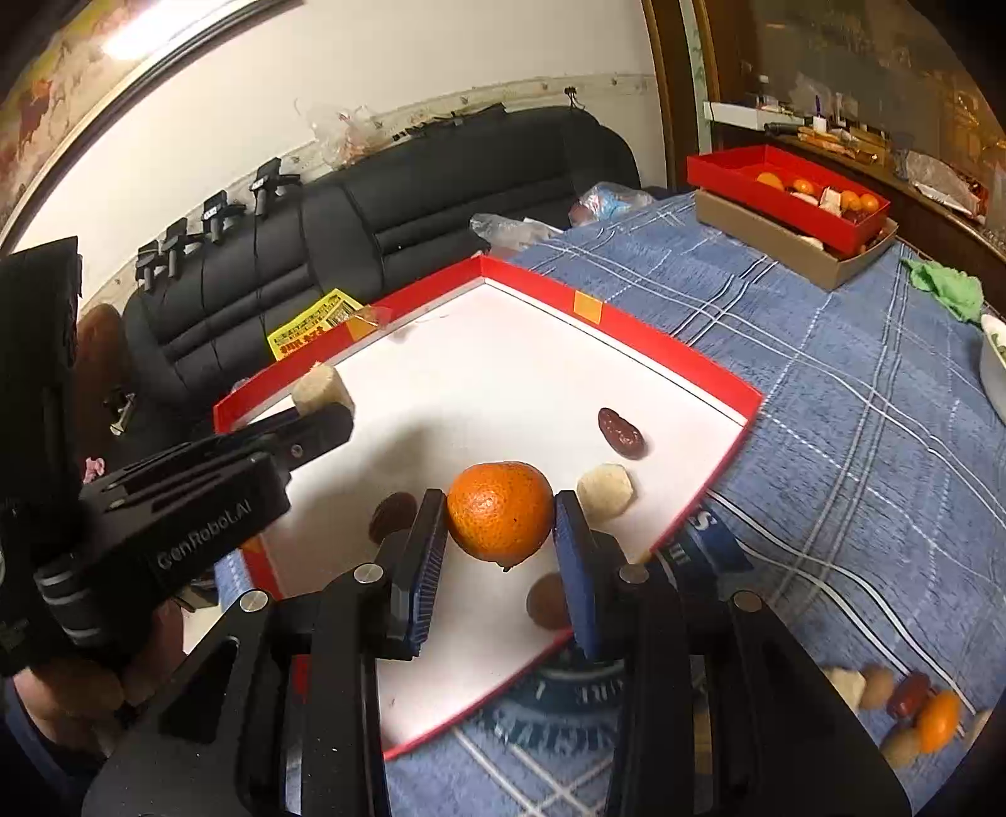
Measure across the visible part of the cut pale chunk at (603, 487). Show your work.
Actual size ≈ 2.5 cm
Opposite edges: (595, 466), (615, 517)
Size in the image = √((615 - 595)² + (517 - 466)²) = 55 px
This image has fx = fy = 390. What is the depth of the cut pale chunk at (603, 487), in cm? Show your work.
Distance from the camera = focal length × actual size / size in the image = 390 × 2.5 / 55 = 17.7 cm
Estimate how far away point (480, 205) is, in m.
1.005
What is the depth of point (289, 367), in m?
0.263
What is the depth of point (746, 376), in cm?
21.7
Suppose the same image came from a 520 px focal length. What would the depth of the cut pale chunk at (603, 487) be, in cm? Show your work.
Distance from the camera = focal length × actual size / size in the image = 520 × 2.5 / 55 = 23.6 cm
